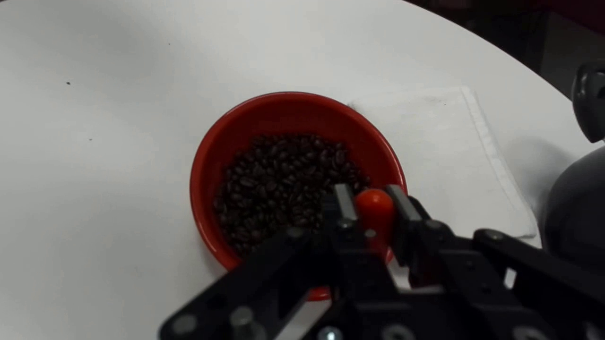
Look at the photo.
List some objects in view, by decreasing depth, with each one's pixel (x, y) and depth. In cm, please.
white napkin: [448, 155]; 33.6 cm
black kettle: [572, 225]; 29.8 cm
red bowl: [282, 112]; 28.5 cm

